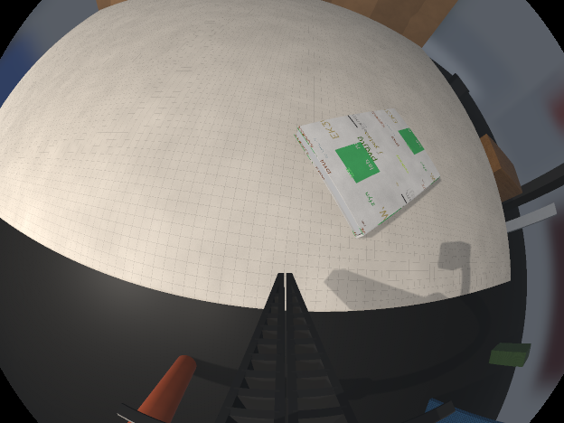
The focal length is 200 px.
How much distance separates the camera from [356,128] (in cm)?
20.3

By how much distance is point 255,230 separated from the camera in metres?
0.16

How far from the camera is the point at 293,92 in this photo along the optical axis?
0.724 ft

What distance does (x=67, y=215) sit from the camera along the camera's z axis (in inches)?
4.83

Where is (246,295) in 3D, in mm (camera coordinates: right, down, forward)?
(-28, 64, 144)

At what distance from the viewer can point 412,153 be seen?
215mm

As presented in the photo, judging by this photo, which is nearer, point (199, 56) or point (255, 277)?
point (255, 277)

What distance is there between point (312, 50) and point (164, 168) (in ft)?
1.03

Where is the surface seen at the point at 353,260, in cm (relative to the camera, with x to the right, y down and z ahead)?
(6.5, 4.4, 16.9)

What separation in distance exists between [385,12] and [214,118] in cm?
93.3

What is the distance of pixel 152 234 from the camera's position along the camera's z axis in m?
0.14

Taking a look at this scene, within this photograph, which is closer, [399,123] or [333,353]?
[399,123]

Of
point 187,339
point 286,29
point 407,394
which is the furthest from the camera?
point 407,394

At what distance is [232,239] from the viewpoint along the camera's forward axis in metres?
0.15

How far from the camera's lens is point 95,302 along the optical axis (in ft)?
1.93

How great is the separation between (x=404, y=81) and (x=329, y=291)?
17.56 inches

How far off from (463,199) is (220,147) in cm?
36.9
